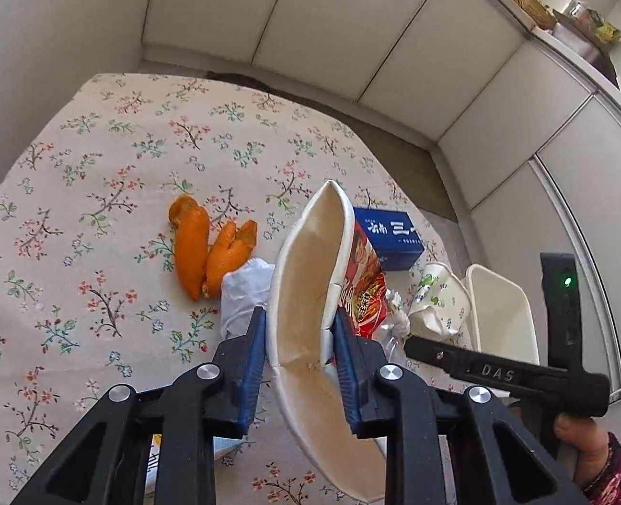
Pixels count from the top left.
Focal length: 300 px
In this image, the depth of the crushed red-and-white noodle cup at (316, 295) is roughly 4.8 inches.
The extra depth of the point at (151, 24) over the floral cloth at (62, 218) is 16.4 inches.
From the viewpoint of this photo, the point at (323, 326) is 4.4 inches away.
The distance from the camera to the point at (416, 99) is 36.9 inches.
